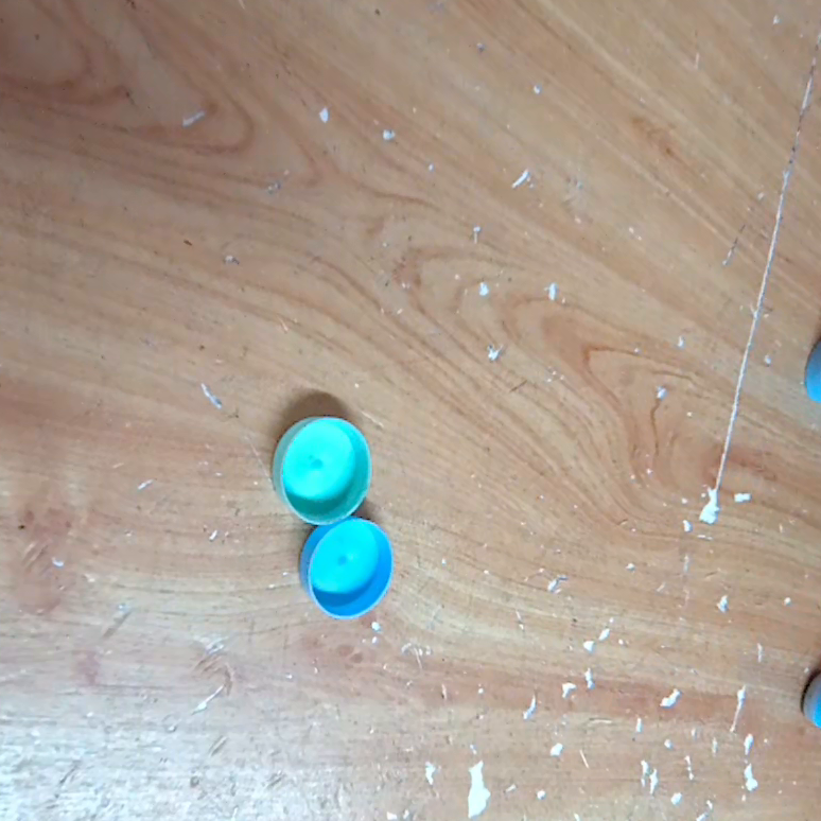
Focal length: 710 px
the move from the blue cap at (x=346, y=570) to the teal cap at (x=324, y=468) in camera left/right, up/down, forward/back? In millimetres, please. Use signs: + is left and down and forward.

+6, -26, -10

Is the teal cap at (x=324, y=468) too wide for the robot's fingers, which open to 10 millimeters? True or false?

true

